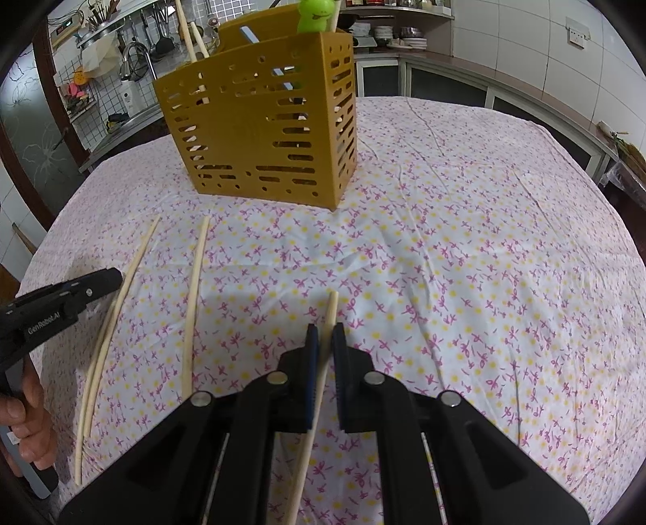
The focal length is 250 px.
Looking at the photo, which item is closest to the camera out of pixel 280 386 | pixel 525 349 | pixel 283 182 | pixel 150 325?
pixel 280 386

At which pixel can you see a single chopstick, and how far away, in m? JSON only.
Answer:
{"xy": [329, 318], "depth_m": 0.134}

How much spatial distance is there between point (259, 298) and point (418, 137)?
25.1 centimetres

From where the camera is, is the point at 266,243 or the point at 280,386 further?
the point at 266,243

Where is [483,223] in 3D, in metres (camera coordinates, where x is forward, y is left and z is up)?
(0.163, -0.125, 0.032)

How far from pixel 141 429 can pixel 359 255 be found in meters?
0.186

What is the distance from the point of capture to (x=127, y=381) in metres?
0.118

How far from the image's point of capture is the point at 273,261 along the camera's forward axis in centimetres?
16.4

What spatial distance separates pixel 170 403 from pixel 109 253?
18.6 cm

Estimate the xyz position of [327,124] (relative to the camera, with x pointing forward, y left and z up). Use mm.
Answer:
(137, -2, 87)

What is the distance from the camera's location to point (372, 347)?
124 mm

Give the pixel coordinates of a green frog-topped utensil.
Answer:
(315, 15)

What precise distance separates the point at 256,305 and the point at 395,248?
0.313 ft

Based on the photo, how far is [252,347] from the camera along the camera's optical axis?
131 mm

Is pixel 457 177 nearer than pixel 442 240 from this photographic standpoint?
No

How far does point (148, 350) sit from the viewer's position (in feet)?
0.431

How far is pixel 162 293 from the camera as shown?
157 mm

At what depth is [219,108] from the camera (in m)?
0.143

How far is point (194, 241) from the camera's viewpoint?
0.604 feet
